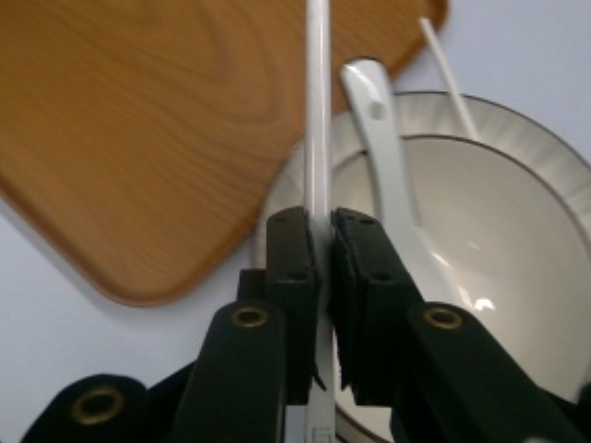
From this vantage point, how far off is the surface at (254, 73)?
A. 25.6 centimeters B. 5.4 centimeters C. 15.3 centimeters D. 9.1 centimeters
A. 25.6 centimeters
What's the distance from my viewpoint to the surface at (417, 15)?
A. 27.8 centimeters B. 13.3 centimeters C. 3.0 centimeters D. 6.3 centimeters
A. 27.8 centimeters
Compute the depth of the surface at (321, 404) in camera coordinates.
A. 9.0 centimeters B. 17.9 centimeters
A. 9.0 centimeters
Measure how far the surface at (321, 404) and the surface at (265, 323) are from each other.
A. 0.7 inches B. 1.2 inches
B. 1.2 inches
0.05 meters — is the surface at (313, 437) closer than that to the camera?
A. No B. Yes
A. No
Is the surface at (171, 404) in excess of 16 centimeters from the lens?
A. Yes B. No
B. No
